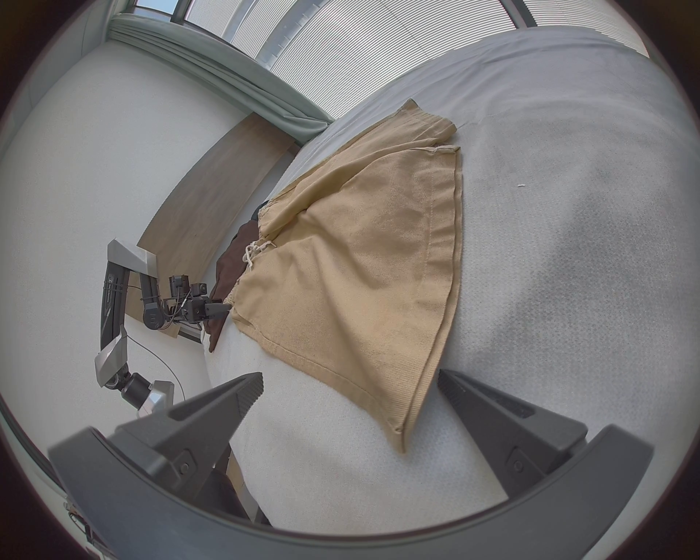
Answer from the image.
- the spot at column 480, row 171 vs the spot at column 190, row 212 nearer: the spot at column 480, row 171
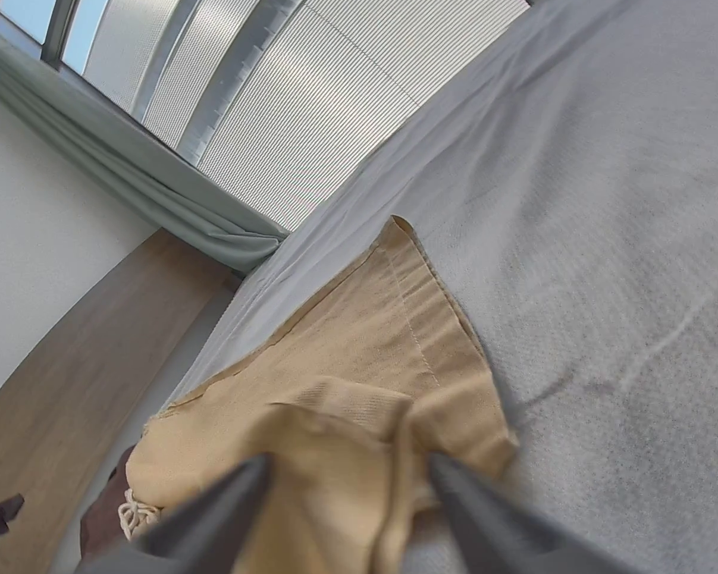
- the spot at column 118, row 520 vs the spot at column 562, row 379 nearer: the spot at column 562, row 379
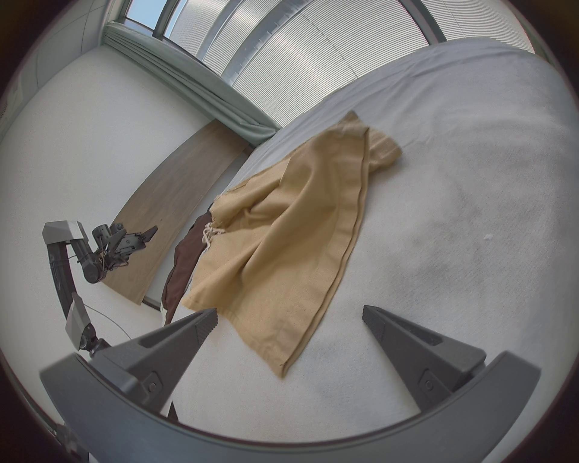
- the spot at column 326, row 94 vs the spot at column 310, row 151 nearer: the spot at column 310, row 151
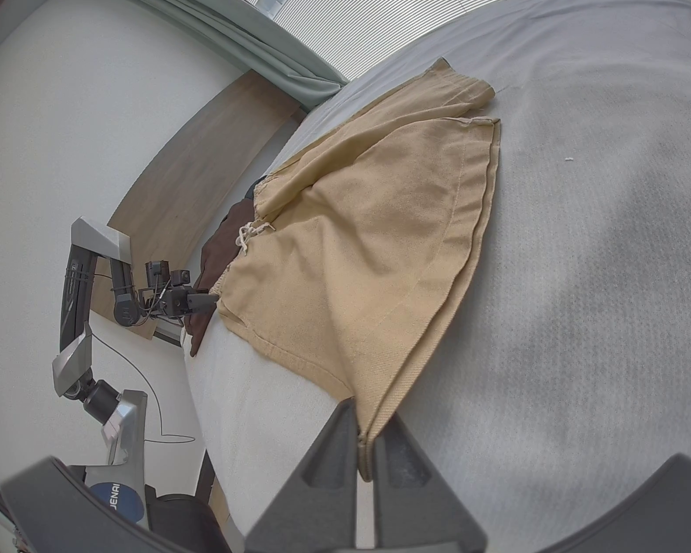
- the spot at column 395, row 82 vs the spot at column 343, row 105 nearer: the spot at column 395, row 82
